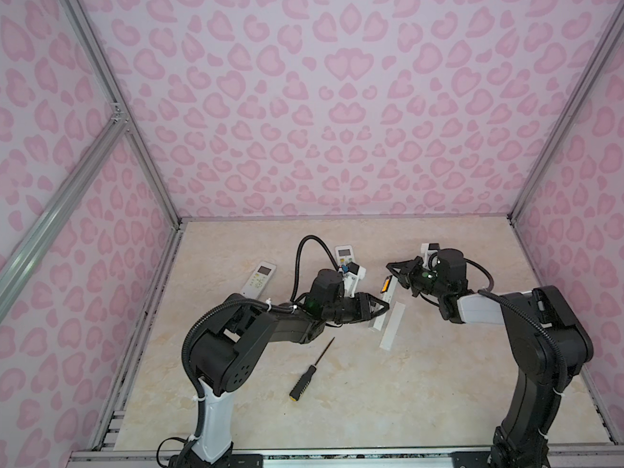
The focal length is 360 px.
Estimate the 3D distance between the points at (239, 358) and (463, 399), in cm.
59.7
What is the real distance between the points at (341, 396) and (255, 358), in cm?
38.7
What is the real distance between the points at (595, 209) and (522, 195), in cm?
28.9
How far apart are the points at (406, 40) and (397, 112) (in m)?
0.183
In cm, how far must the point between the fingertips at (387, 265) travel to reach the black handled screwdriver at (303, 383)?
37.9
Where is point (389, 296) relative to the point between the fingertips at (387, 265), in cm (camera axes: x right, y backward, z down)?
-0.6, 7.1, 7.7
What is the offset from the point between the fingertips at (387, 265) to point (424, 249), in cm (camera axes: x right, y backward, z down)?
9.5, 3.3, -4.3
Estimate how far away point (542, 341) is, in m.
0.525
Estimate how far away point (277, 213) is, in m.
1.249
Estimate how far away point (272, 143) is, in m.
1.053
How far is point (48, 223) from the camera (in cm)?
67.6
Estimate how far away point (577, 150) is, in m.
0.980
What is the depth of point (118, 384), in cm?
91.7
